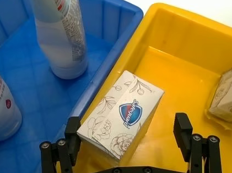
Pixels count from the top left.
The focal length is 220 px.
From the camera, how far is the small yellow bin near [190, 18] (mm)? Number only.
254

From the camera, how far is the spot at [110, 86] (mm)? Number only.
198

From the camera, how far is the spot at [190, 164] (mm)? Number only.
137

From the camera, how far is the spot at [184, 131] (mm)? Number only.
161

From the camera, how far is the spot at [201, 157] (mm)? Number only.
137

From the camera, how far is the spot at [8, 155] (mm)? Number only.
219

